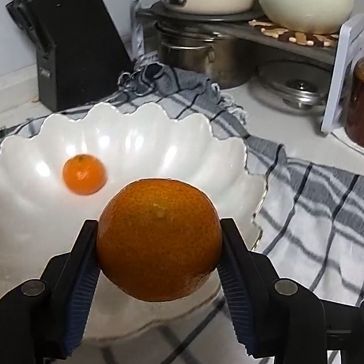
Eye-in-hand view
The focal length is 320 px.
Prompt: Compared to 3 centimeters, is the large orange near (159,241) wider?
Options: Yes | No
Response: Yes

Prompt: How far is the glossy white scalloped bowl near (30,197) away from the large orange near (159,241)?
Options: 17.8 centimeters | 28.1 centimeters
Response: 28.1 centimeters

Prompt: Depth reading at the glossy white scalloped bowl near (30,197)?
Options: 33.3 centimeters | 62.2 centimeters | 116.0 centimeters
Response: 33.3 centimeters

